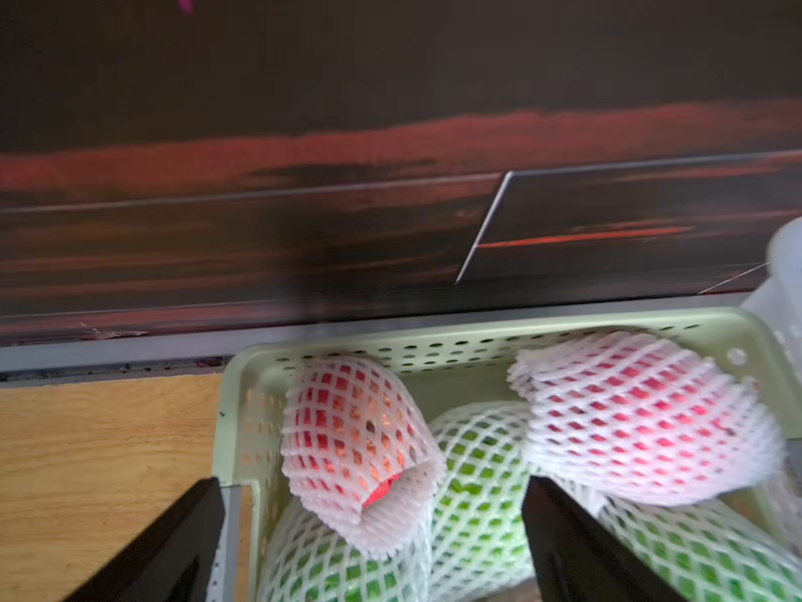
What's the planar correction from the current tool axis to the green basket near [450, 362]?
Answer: right 5.5 cm, then down 4.4 cm
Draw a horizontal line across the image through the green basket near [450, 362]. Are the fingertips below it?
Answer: yes
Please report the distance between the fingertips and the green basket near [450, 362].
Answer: 14.0 cm
